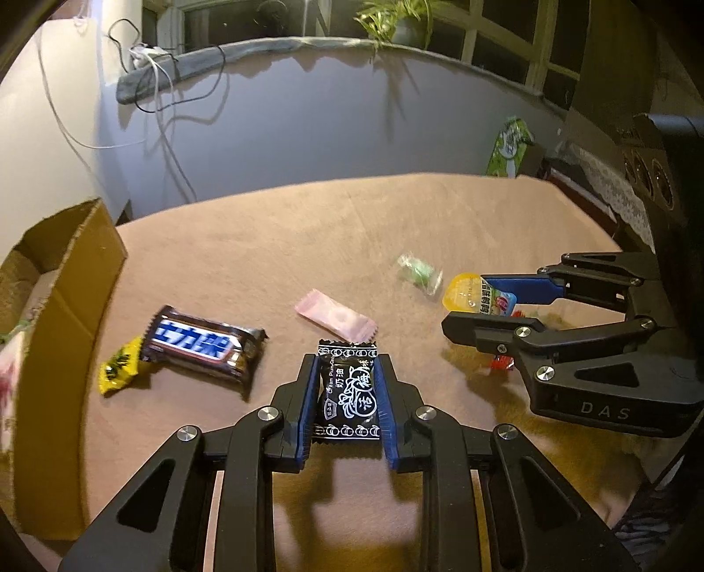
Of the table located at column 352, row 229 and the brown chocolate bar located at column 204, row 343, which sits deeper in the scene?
table
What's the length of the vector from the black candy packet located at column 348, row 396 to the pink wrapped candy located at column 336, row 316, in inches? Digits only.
2.4
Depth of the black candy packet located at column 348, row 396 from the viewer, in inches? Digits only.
4.3
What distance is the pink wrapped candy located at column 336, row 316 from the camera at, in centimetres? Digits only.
16.4
